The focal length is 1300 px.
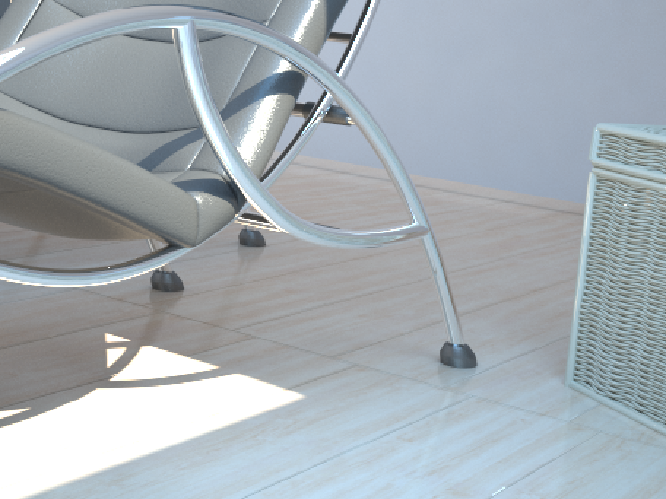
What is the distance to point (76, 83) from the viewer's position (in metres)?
2.24

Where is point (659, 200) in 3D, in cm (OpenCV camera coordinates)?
(57, -9, 227)

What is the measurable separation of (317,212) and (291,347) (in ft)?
5.47

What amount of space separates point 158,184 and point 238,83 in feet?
1.01

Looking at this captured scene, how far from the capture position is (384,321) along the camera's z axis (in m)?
2.88

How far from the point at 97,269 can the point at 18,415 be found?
433 millimetres

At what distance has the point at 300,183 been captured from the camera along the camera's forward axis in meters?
4.85

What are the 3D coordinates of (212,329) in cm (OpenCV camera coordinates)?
(-25, 16, 269)

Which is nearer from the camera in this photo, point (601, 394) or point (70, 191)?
point (70, 191)

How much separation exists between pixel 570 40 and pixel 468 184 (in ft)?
2.24

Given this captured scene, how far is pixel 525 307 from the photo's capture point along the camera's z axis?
10.3ft

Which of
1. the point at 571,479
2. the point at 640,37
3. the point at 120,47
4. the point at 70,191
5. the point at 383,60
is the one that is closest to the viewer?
the point at 70,191

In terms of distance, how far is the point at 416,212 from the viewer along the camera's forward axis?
2330 mm

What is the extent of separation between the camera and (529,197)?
4812mm

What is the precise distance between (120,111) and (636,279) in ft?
3.15

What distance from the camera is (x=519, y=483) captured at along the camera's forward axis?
198 centimetres

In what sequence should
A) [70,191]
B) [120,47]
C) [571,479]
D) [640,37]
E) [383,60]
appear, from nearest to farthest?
[70,191], [571,479], [120,47], [640,37], [383,60]

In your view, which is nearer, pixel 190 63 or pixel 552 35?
pixel 190 63

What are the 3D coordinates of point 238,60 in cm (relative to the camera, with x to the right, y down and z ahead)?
(-15, -30, 206)

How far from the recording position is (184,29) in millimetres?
1712

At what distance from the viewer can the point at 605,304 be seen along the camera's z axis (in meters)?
2.42

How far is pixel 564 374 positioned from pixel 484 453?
547 mm

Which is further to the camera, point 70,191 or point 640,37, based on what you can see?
point 640,37
